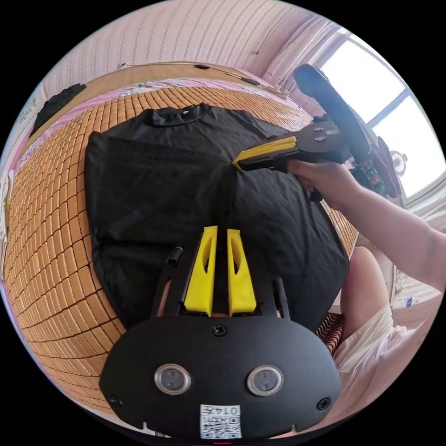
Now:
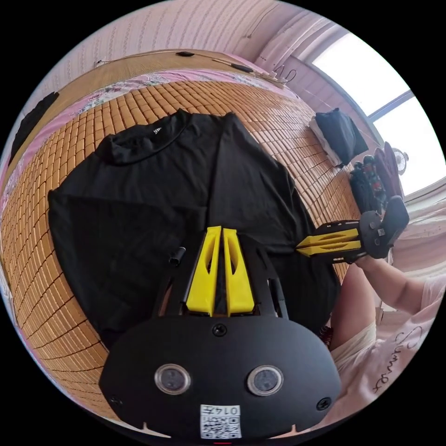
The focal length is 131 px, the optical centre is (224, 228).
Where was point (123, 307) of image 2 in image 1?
[131, 217]
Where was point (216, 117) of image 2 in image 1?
[230, 110]
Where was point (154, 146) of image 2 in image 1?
[184, 119]
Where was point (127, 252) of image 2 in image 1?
[152, 175]
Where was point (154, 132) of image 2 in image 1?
[183, 112]
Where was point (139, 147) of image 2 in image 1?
[172, 118]
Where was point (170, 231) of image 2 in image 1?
[191, 166]
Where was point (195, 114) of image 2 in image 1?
[214, 106]
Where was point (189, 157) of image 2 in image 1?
[210, 129]
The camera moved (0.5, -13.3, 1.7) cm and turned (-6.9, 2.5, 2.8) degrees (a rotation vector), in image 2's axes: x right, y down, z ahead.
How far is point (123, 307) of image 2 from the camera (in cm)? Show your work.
In image 1: (131, 217)
Lens distortion: too large to triangulate
Depth by eye: about 12.6 cm
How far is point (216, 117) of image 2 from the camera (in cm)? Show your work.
In image 1: (230, 110)
Lens distortion: too large to triangulate
Depth by eye: about 24.3 cm
